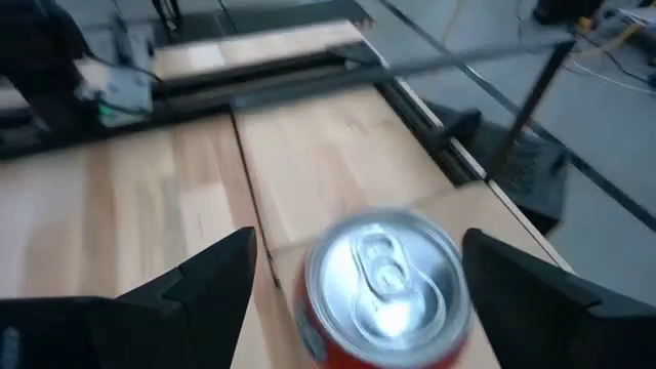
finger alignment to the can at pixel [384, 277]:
Right 9 mm / down 18 mm
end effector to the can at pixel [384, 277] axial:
6 mm
